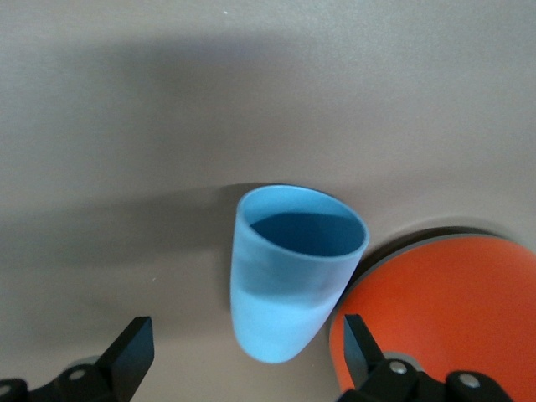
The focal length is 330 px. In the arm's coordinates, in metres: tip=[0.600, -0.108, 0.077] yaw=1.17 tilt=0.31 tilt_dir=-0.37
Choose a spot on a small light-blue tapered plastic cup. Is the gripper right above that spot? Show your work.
Small light-blue tapered plastic cup: at (289, 271)
Spot straight below the gripper: (250, 292)
Offset right in the picture ≈ 0.021 m
Offset up in the picture ≈ 0.021 m
Picture right, in the arm's axes = (cos(yaw), sin(yaw)) = (cos(1.17), sin(1.17)) = (0.390, 0.921)
Picture up, in the arm's axes = (-sin(yaw), cos(yaw)) = (-0.921, 0.390)
Move = offset right × picture right + offset up × picture up = 0.021 × (0.390, 0.921) + 0.021 × (-0.921, 0.390) = (-0.011, 0.028) m
Goal = tip + move = (0.600, -0.108) + (-0.011, 0.028) = (0.589, -0.080) m
Distance to move = √((-0.011)² + 0.028²) = 0.030 m
Lined up (within 0.02 m)? 0.030 ≥ 0.02, so no
